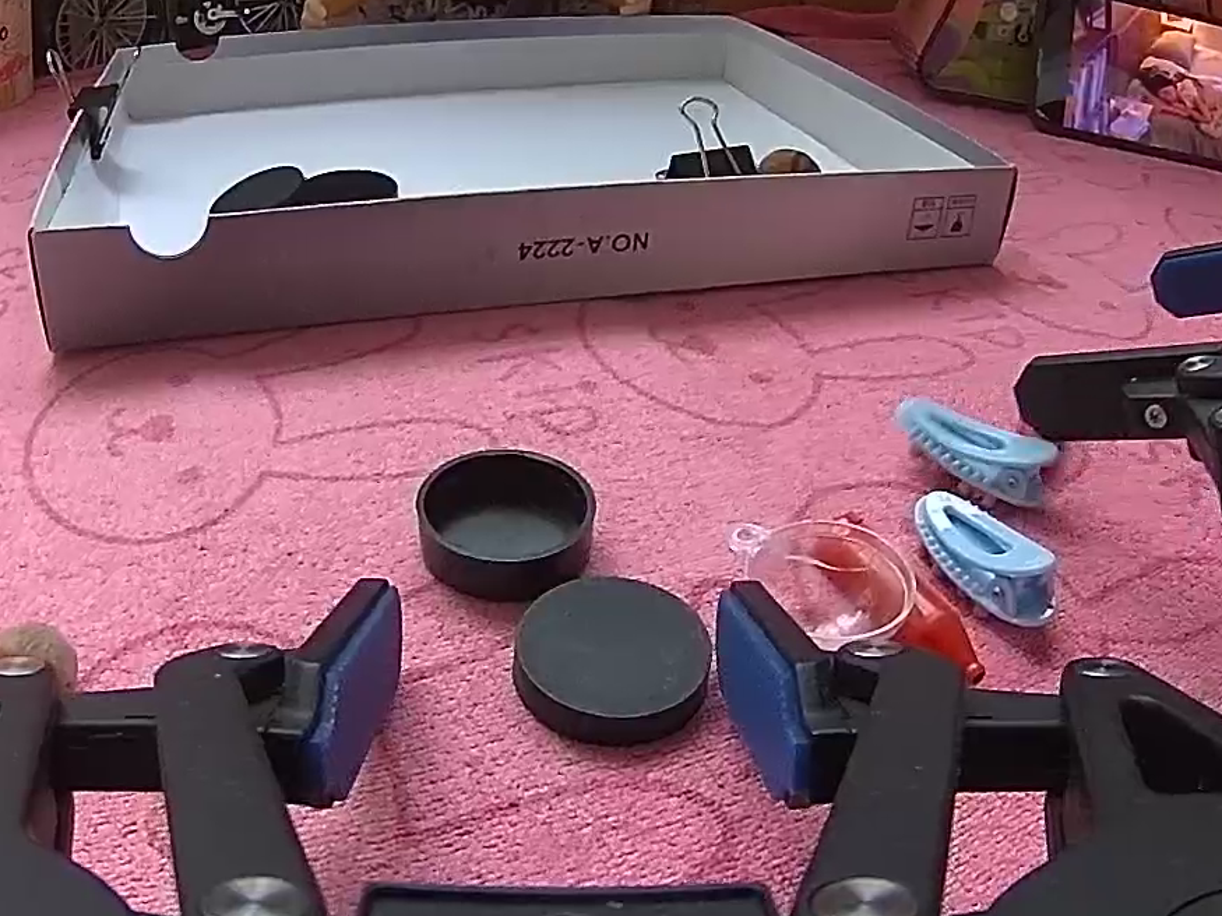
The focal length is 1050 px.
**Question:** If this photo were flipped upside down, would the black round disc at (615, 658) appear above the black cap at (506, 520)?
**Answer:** yes

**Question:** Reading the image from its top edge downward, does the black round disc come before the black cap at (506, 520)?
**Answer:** no

